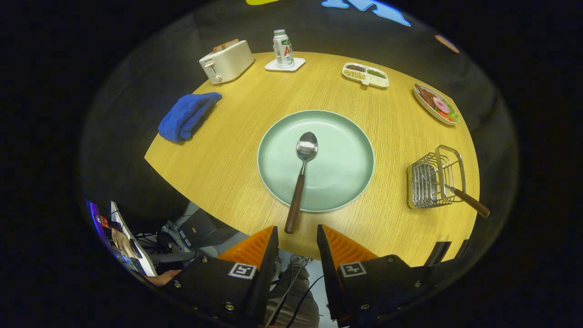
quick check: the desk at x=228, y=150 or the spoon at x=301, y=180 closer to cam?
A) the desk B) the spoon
B) the spoon
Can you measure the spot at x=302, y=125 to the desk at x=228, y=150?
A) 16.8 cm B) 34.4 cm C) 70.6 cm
A) 16.8 cm
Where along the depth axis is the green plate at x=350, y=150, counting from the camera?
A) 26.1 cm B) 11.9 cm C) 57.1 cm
A) 26.1 cm
